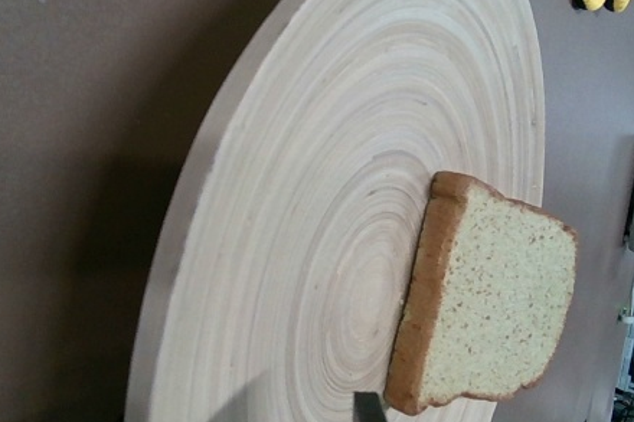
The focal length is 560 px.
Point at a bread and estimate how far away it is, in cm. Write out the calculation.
Pixel: (493, 274)
Opposite edges: (465, 394), (511, 199)
Apparent span = sqrt((511 - 465)^2 + (394 - 199)^2) = 200 px
Real span ≈ 9.9 cm
Depth = focal length * real span / apparent span = 560 * 9.9 / 200 = 27.7 cm
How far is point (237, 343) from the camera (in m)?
0.148
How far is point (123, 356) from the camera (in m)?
0.157
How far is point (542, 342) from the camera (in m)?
0.321
